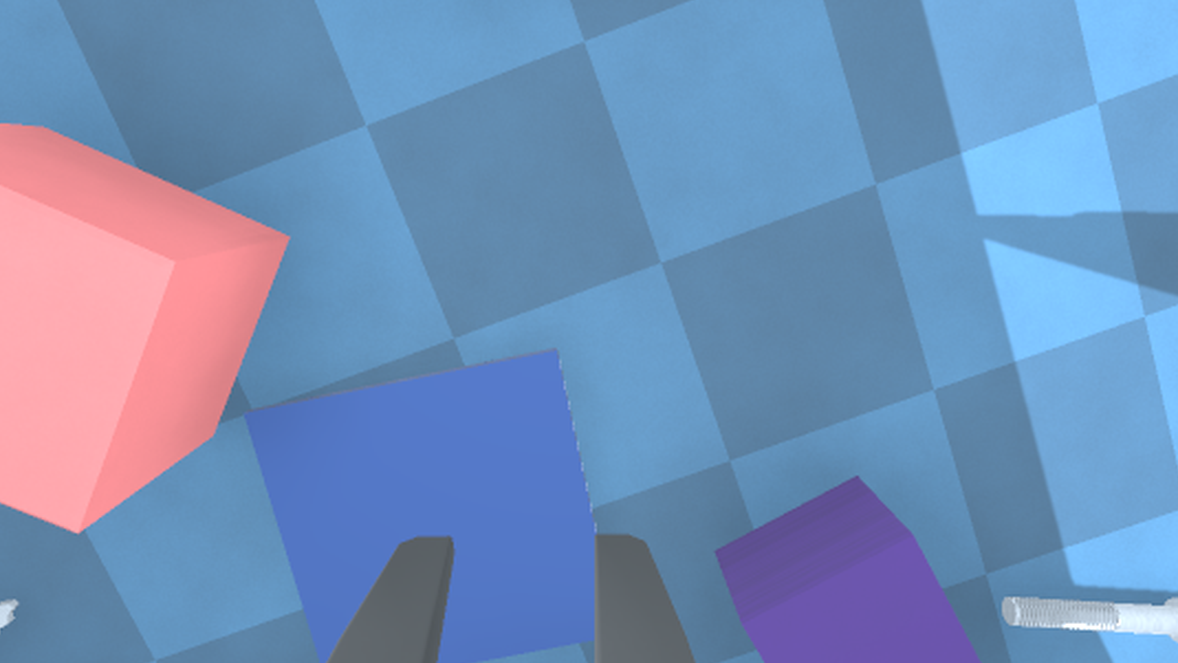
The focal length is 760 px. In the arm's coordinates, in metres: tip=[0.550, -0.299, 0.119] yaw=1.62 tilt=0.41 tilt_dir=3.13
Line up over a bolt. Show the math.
Bolt: at (1115, 617)
Where the gripper would land: (550, 347)
Gap right in the image ≈ 0.157 m
Gap up in the image ≈ -0.080 m
Image right, in the arm's axes = (cos(yaw), sin(yaw)) = (cos(1.62), sin(1.62)) = (-0.049, 0.999)
Image up, in the arm's axes = (-sin(yaw), cos(yaw)) = (-0.999, -0.049)
Move = gap right · image right + gap up · image up = 0.157 · (-0.049, 0.999) + (-0.080) · (-0.999, -0.049) = (0.072, 0.161) m
Target = tip + move = (0.550, -0.299) + (0.072, 0.161) = (0.622, -0.138) m
Length of the move = √(0.072² + 0.161²) = 0.176 m
Lined up already (within 0.02 m)? 0.176 ≥ 0.02, so no
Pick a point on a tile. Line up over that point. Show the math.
Tile: at (439, 476)
Where the gripper would land: (550, 347)
Gap right in the image ≈ -0.032 m
Gap up in the image ≈ -0.035 m
Image right, in the arm's axes = (cos(yaw), sin(yaw)) = (cos(1.62), sin(1.62)) = (-0.049, 0.999)
Image up, in the arm's axes = (-sin(yaw), cos(yaw)) = (-0.999, -0.049)
Move = gap right · image right + gap up · image up = -0.032 · (-0.049, 0.999) + (-0.035) · (-0.999, -0.049) = (0.037, -0.030) m
Target = tip + move = (0.550, -0.299) + (0.037, -0.030) = (0.587, -0.329) m
Length of the move = √(0.037² + (-0.030)²) = 0.048 m
Lined up already (within 0.02 m)? 0.048 ≥ 0.02, so no
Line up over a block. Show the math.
Block: at (53, 313)
Where the gripper would land: (550, 347)
Gap right in the image ≈ -0.090 m
Gap up in the image ≈ 0.021 m
Image right, in the arm's axes = (cos(yaw), sin(yaw)) = (cos(1.62), sin(1.62)) = (-0.049, 0.999)
Image up, in the arm's axes = (-sin(yaw), cos(yaw)) = (-0.999, -0.049)
Move = gap right · image right + gap up · image up = -0.090 · (-0.049, 0.999) + 0.021 · (-0.999, -0.049) = (-0.017, -0.091) m
Target = tip + move = (0.550, -0.299) + (-0.017, -0.091) = (0.533, -0.390) m
Length of the move = √((-0.017)² + (-0.091)²) = 0.093 m
Lined up already (within 0.02 m)? 0.093 ≥ 0.02, so no
